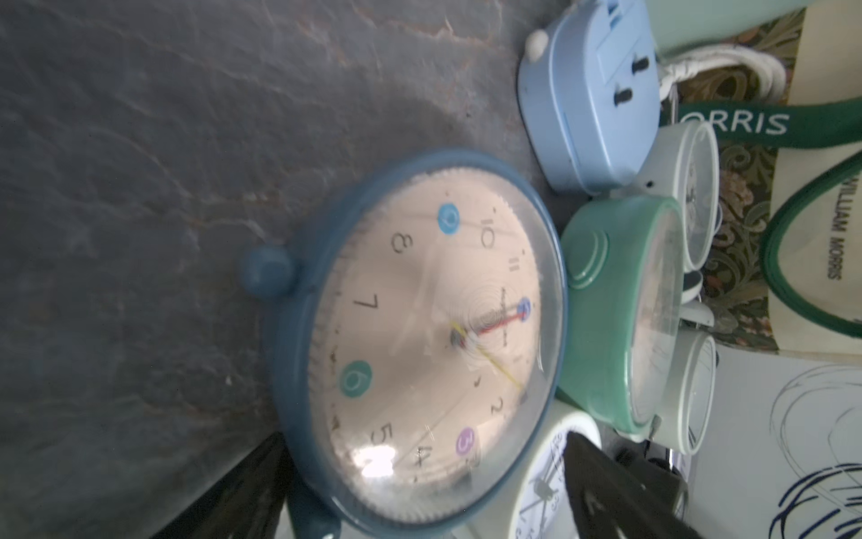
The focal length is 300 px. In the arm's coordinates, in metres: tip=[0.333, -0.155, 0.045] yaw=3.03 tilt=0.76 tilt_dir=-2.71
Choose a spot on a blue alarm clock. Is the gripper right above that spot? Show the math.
Blue alarm clock: at (411, 293)
Spot straight below the gripper: (409, 427)
Gap right in the picture: about 0.002 m
Gap up in the picture: about 0.044 m
Picture right, in the arm's axes = (cos(yaw), sin(yaw)) = (cos(3.03), sin(3.03)) = (-0.994, 0.111)
Picture up, in the arm's axes = (-sin(yaw), cos(yaw)) = (-0.111, -0.994)
Move = gap right * picture right + gap up * picture up = 0.002 * (-0.994, 0.111) + 0.044 * (-0.111, -0.994) = (-0.007, -0.044) m
Target = tip + move = (0.333, -0.155) + (-0.007, -0.044) = (0.326, -0.199) m
Distance to move = sqrt((-0.007)^2 + (-0.044)^2) = 0.045 m
Lined up (within 0.02 m)? 0.045 >= 0.02, so no
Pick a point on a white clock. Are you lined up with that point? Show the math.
White clock: at (513, 519)
Spot straight below the gripper: (409, 427)
Gap right in the picture: about 0.045 m
Gap up in the picture: about -0.049 m
Picture right, in the arm's axes = (cos(yaw), sin(yaw)) = (cos(3.03), sin(3.03)) = (-0.994, 0.111)
Picture up, in the arm's axes = (-sin(yaw), cos(yaw)) = (-0.111, -0.994)
Move = gap right * picture right + gap up * picture up = 0.045 * (-0.994, 0.111) + (-0.049) * (-0.111, -0.994) = (-0.039, 0.054) m
Target = tip + move = (0.333, -0.155) + (-0.039, 0.054) = (0.294, -0.101) m
Distance to move = sqrt((-0.039)^2 + 0.054^2) = 0.067 m
Lined up (within 0.02 m)? 0.067 >= 0.02, so no
